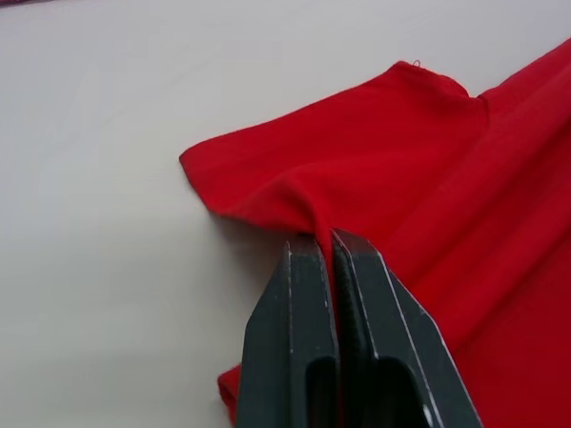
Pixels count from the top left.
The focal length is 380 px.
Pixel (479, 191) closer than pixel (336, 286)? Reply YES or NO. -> NO
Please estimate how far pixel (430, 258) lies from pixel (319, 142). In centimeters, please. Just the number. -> 7.3
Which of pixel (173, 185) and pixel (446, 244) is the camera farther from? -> pixel (173, 185)
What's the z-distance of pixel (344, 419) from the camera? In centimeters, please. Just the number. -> 6.3
